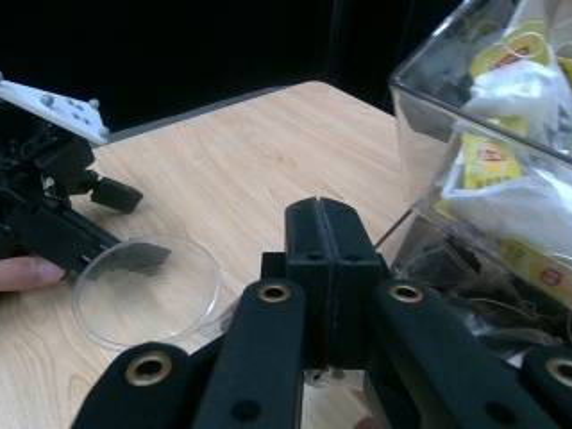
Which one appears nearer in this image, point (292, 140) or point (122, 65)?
point (292, 140)

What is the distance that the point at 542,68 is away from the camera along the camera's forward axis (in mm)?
151

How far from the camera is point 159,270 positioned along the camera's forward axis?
31.3 centimetres

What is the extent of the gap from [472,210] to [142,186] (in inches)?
12.96

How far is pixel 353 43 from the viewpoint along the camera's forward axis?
1304mm

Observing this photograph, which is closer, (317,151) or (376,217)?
(376,217)

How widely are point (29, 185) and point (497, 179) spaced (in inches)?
10.08

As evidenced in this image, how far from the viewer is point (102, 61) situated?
88.8 centimetres

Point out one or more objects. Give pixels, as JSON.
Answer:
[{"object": "clear lid", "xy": [147, 290]}]

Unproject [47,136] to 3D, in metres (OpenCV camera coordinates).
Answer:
(-0.149, -0.049, 0.239)

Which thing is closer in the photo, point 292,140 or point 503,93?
point 503,93

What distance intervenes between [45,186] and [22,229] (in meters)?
0.035

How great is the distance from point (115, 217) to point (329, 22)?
1153 millimetres

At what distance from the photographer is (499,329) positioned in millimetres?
185

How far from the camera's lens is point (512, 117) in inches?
5.91

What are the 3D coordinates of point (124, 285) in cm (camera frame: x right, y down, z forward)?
(-12.6, 5.5, 30.0)

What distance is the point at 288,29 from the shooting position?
1267 mm

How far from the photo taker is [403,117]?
135mm
